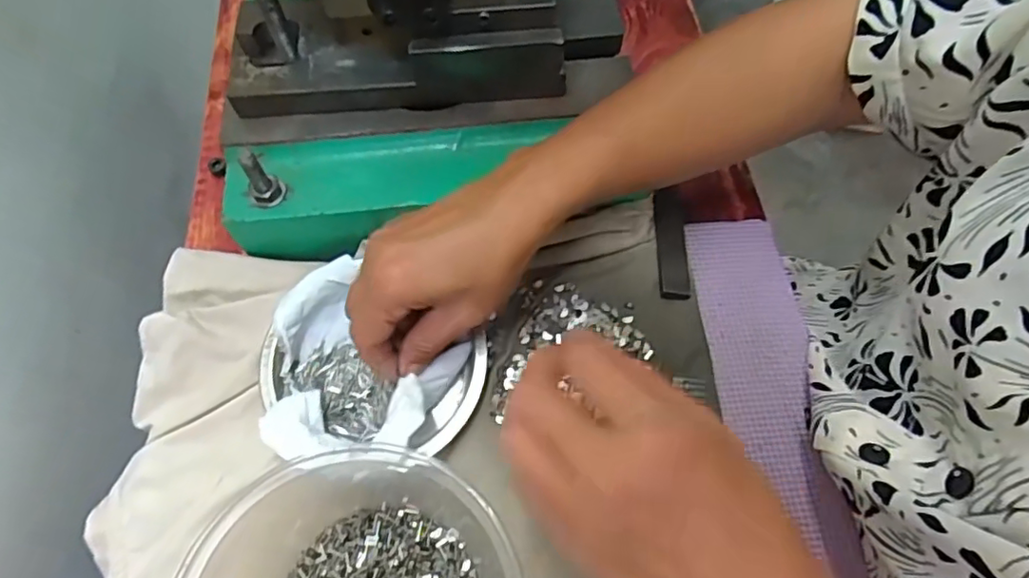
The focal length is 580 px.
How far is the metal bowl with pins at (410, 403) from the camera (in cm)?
32.7
